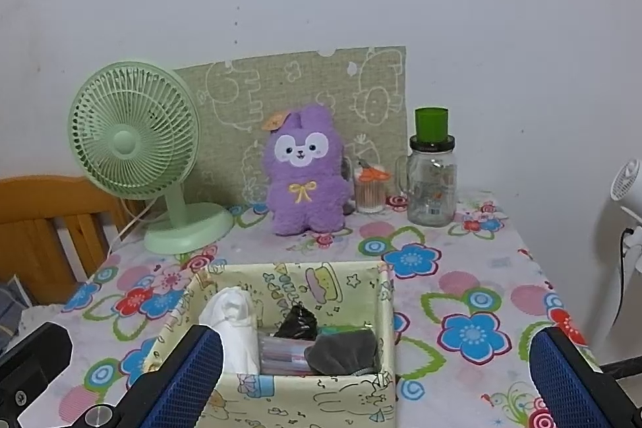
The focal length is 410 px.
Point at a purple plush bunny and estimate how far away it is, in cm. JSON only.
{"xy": [310, 190], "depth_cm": 63.0}
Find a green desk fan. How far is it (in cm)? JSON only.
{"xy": [134, 119], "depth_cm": 47.4}
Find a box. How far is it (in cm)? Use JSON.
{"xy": [310, 411], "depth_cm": 27.2}
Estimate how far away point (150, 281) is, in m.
0.539
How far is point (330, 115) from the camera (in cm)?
69.3
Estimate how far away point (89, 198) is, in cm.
71.5
